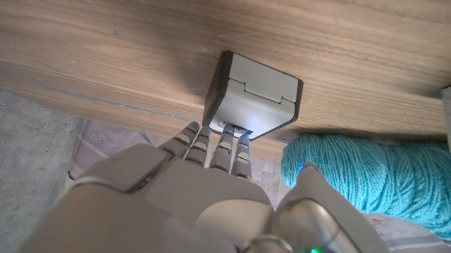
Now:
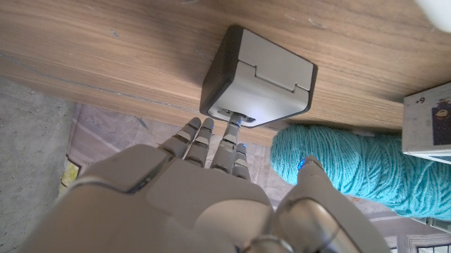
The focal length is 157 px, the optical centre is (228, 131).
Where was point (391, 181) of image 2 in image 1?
[429, 198]
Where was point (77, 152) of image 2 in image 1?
[79, 168]
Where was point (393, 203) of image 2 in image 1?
[433, 224]
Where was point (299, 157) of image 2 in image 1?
hidden
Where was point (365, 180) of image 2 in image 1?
[395, 196]
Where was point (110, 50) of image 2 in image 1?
[110, 54]
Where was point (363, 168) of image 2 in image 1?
[393, 182]
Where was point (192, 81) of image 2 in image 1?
[196, 87]
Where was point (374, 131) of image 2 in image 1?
[399, 138]
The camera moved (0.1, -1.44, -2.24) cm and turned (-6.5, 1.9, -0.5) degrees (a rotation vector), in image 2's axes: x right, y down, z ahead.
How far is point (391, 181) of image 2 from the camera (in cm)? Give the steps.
Same point in image 1: (429, 198)
Lens distortion: small, but non-square pixels can throw off triangulation
Estimated depth ~ 22.3 cm
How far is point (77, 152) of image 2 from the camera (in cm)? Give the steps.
Same point in image 1: (79, 168)
Lens distortion: small
Corrected for the turn = (79, 168) rotated by (6.5, -1.9, 0.5) degrees = (72, 149)
Disparity in x = 72 - 77 = -5 px, too small to triangulate
Estimated depth ~ 56.9 cm
